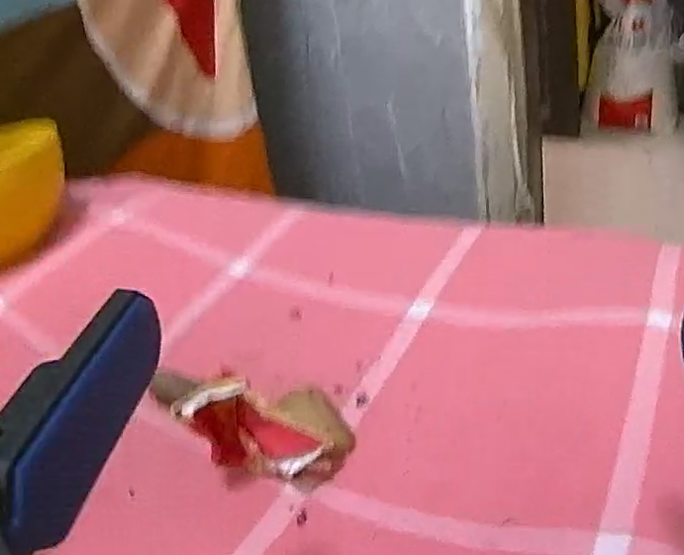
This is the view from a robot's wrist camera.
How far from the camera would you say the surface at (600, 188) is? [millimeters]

1244

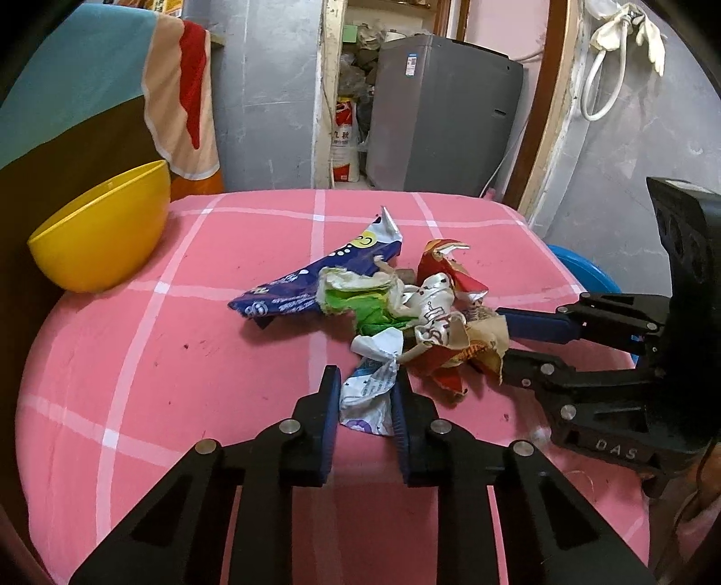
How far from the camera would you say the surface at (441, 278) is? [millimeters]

145

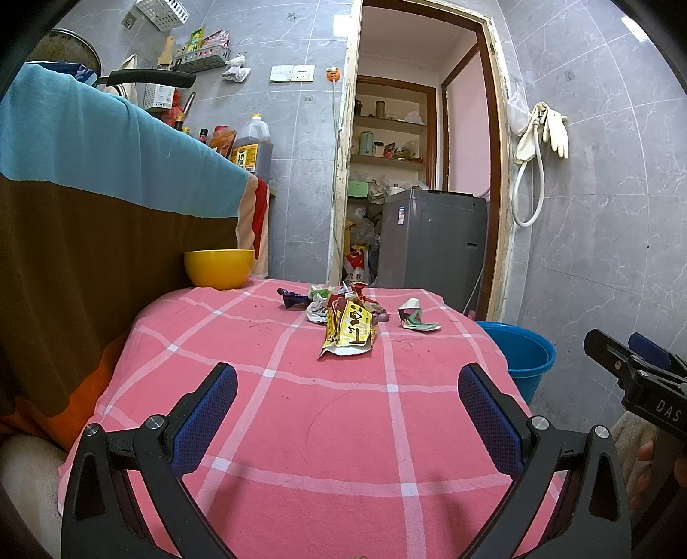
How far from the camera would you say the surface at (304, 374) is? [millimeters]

216

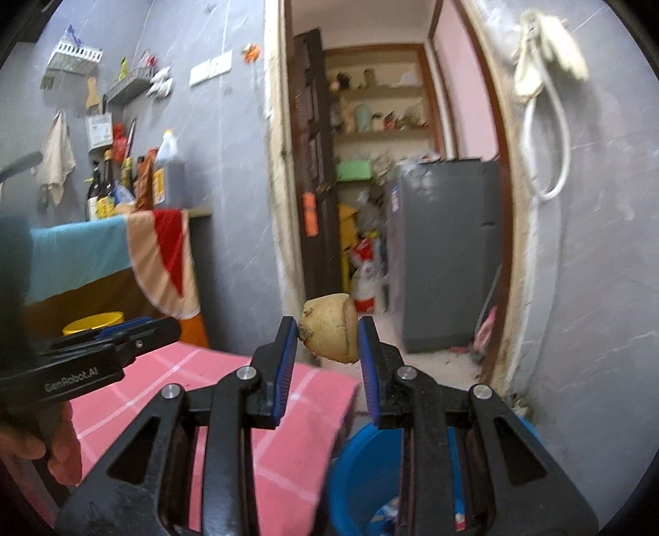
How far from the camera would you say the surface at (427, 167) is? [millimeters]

902

